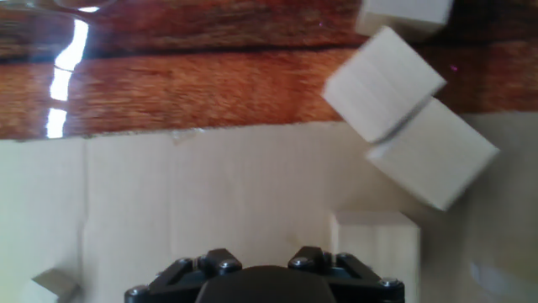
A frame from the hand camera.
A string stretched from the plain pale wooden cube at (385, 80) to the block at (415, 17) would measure 5.1 cm.
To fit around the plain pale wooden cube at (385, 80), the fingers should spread 7.5 cm.
